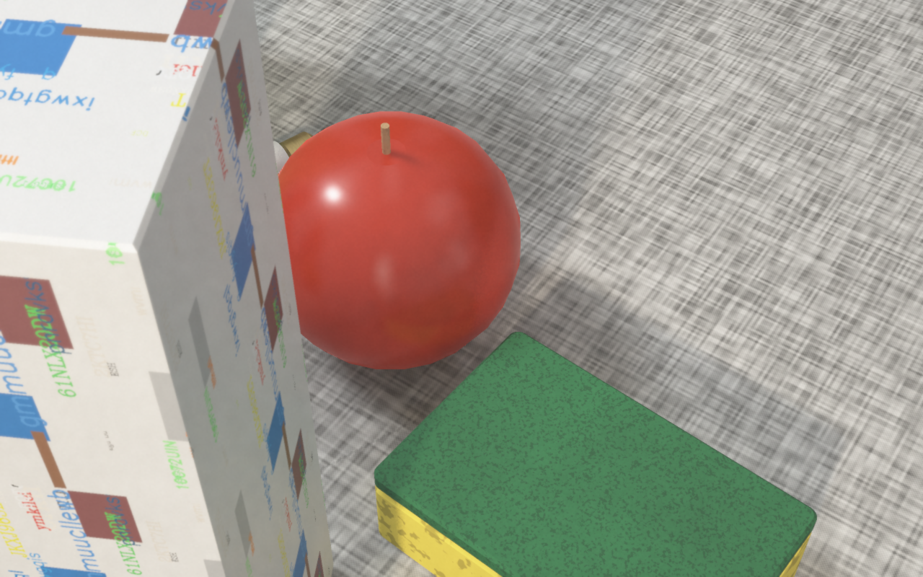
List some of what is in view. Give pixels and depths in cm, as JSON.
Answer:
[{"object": "sponge", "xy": [575, 485], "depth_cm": 35.4}]

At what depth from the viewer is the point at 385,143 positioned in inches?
14.79

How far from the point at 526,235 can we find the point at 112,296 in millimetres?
287

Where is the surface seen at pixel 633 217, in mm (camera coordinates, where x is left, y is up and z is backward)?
(-62, 26, -468)

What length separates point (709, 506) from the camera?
0.350 m

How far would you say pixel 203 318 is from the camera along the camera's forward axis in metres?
0.213

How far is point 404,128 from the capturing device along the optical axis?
1.275 ft

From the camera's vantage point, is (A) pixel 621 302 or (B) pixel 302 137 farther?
(B) pixel 302 137

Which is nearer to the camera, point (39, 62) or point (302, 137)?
point (39, 62)

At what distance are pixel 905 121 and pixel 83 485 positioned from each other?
378 mm

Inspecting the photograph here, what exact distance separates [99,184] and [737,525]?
21.9 centimetres

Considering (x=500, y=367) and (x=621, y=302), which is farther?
(x=621, y=302)

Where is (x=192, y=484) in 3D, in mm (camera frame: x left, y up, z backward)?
(46, -33, -220)

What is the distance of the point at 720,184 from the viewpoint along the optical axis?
0.479 m

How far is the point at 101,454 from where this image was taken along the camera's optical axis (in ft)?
0.710

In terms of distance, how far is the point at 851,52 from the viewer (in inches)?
20.88

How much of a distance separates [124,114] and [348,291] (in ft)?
0.594

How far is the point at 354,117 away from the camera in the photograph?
39.9 centimetres
